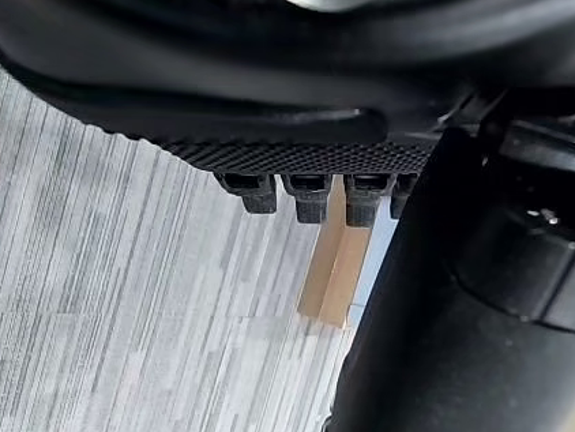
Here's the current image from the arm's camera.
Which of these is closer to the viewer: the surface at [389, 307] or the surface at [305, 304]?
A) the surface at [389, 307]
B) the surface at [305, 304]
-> A)
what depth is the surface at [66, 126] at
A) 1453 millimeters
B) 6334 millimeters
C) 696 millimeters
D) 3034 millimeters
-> C)
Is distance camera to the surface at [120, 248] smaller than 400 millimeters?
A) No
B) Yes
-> A)
